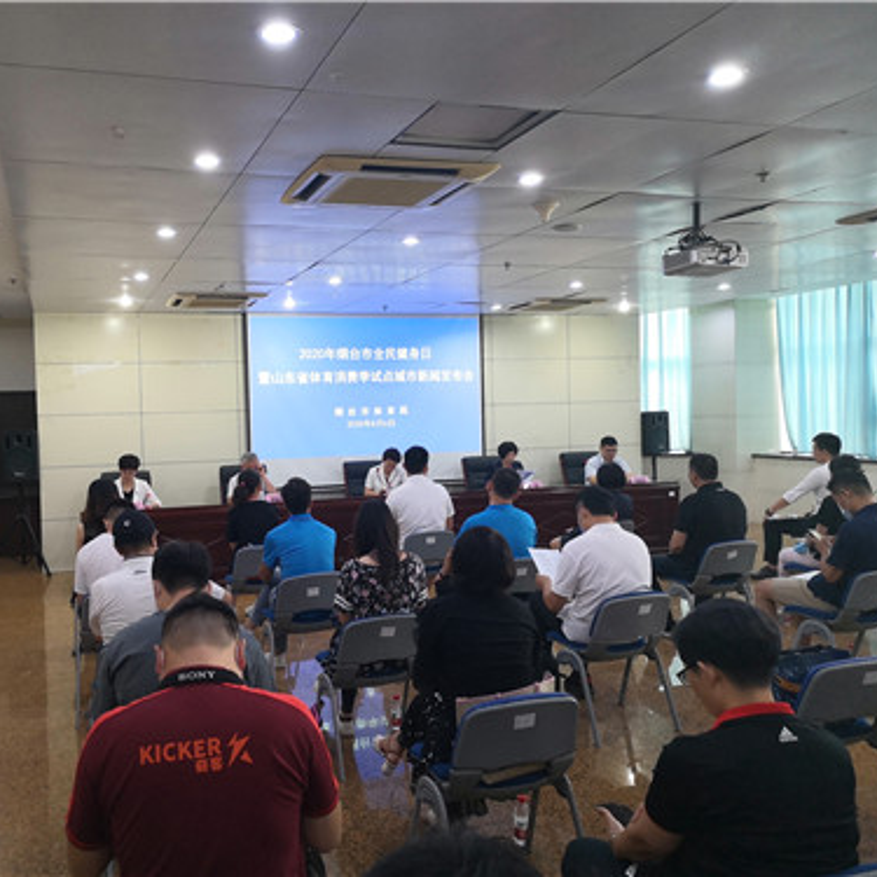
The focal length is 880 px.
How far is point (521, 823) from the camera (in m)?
3.340
